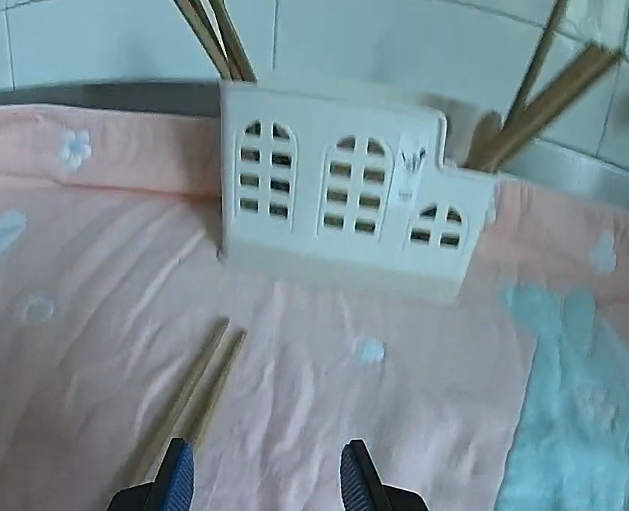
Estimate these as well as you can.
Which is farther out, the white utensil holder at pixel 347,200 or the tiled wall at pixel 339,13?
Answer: the tiled wall
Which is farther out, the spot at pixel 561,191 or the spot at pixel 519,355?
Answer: the spot at pixel 561,191
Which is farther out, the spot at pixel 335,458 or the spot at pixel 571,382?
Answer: the spot at pixel 571,382
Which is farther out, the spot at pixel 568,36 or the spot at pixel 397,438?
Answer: the spot at pixel 568,36
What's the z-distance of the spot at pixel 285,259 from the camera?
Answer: 0.343 m
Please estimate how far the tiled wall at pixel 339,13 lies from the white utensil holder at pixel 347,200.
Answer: 0.204 m
